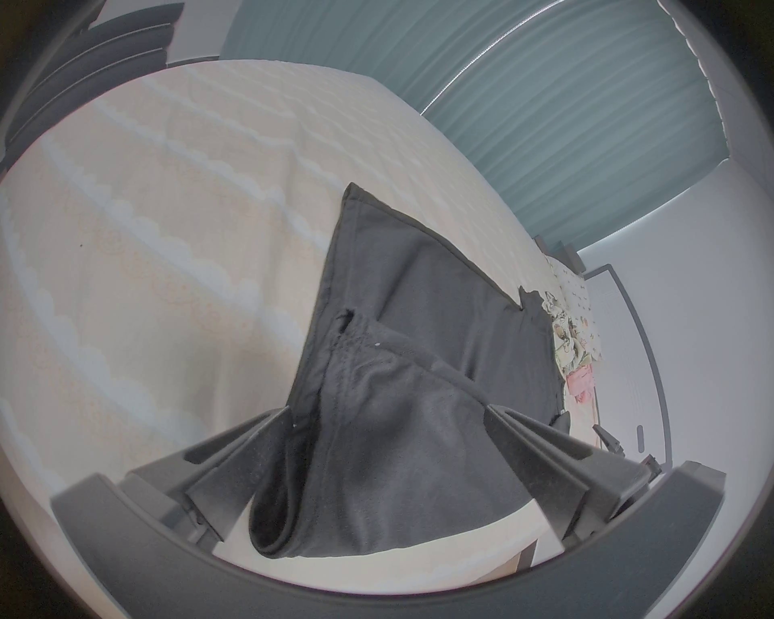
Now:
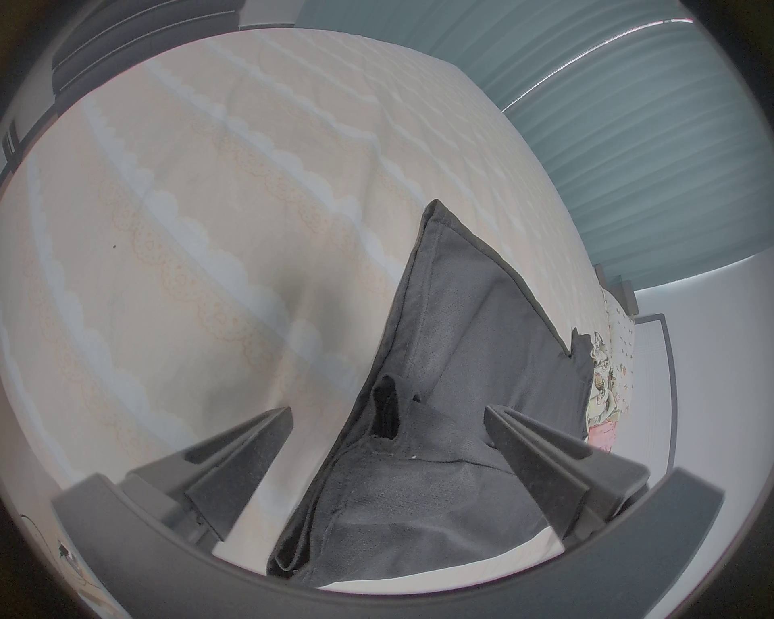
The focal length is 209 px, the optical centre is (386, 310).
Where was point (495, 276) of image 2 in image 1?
[419, 240]
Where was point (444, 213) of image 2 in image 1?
[360, 192]
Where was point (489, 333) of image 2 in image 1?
[424, 286]
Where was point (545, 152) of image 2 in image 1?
[466, 144]
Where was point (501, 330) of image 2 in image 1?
[437, 284]
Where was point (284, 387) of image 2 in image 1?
[231, 340]
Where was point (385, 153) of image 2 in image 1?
[304, 154]
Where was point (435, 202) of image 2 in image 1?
[351, 185]
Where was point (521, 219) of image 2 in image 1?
[443, 197]
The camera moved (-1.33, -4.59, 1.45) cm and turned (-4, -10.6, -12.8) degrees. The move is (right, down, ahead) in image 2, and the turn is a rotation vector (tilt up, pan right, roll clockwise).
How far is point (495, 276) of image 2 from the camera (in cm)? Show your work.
Match in image 1: (419, 240)
Lens distortion: too large to triangulate
Depth ≈ 19.6 cm
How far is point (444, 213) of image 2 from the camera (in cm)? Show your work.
Match in image 1: (360, 192)
Lens distortion: too large to triangulate
Depth ≈ 17.3 cm
